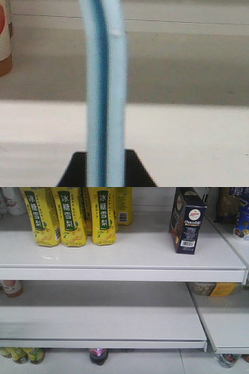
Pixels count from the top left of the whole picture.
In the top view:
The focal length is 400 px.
I'd like the distance from the camera to the surface at (x=116, y=164). [mm] Tell me briefly. Approximately 93 mm.
Estimate the distance that separates the surface at (x=177, y=88) and the surface at (x=20, y=65). [mm] Answer in a sentence. My estimate is 216 mm.
Work out how far the surface at (x=119, y=59) is from the camera's viewpoint. [mm] Answer in a sentence. I'd estimate 94 mm.
How much more remote from the camera is the surface at (x=183, y=53) than the surface at (x=47, y=173) (mm)? Tell me briefly. Just about 228 mm.
Estimate how far from the lens the surface at (x=0, y=13) is. [mm] Tell me briefly. Approximately 481 mm.
